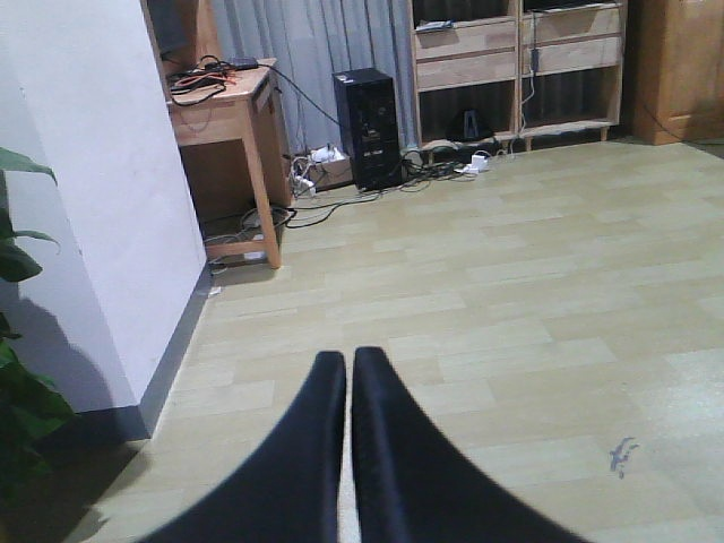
Input: Judge whether pixel (45, 510) lies more than 200 centimetres away from the camera. Reply YES or NO.
Output: NO.
Input: Please compute the straight-line distance between pixel (617, 192) and pixel (451, 324). Write numbers in words.
Output: One hundred fifty-four centimetres.
Input: Need depth of pixel (628, 380) from the camera. Write numbers in words.
Output: One hundred forty-seven centimetres.
Input: Tell me whether pixel (451, 324) is closer to the camera than pixel (690, 123). Reply YES or NO.
Output: YES.
Input: Pixel (617, 192) is how far from the camera? Write numbers in words.
Output: Two hundred sixty-four centimetres.
Input: Which is closer: pixel (675, 20), pixel (190, 240)?
Output: Pixel (190, 240).
